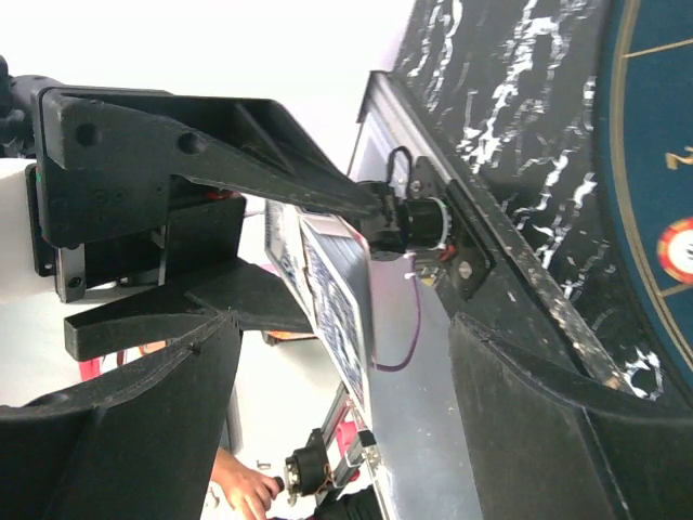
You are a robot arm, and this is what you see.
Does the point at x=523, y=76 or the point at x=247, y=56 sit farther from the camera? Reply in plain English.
Between the point at x=523, y=76 and the point at x=247, y=56, the more distant from the lens is the point at x=247, y=56.
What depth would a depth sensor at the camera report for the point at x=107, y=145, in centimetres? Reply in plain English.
The camera's distance to the point at x=107, y=145 comes out to 14.4 cm.
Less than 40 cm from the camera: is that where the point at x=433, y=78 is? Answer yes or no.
no
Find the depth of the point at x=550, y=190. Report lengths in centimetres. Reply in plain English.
From where the picture was taken, the point at x=550, y=190 is about 37.3 cm away.
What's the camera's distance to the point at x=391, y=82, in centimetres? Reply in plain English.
The camera is separated from the point at x=391, y=82 by 64.5 cm.
